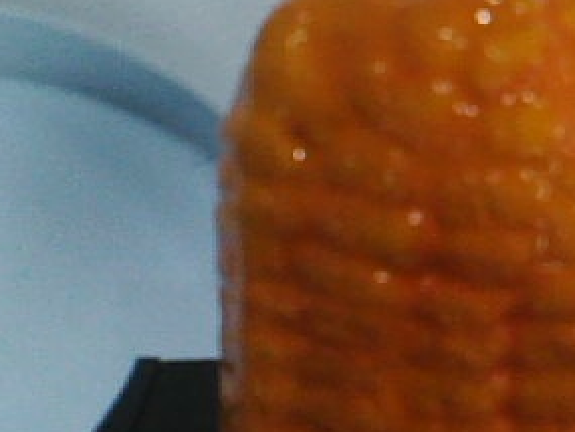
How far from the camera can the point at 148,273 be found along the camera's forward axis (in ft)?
0.733

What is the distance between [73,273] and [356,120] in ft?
0.509

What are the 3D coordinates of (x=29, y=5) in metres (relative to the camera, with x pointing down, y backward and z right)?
(-0.047, -0.226, -0.056)

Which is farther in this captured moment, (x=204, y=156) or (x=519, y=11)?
(x=204, y=156)

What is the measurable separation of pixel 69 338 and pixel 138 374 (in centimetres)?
12.2

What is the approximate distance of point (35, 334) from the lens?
22.5 centimetres

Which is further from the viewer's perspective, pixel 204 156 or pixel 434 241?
pixel 204 156

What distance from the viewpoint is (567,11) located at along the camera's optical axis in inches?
3.16

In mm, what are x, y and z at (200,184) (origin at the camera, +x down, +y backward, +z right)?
(-7, -223, -19)

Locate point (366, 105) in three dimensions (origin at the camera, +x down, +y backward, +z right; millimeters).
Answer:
(-9, -79, 6)

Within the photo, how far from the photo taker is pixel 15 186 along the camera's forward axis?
0.226 m

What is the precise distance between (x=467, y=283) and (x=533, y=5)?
24 mm

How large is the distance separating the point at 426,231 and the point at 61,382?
6.32 inches

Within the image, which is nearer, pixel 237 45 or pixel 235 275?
pixel 235 275

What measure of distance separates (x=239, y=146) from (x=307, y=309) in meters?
0.015

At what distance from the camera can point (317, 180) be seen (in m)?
0.081

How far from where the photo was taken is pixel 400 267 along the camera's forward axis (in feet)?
0.263

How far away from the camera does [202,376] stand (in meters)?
0.106

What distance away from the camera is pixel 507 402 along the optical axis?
83 mm

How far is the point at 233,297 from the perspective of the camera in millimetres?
90
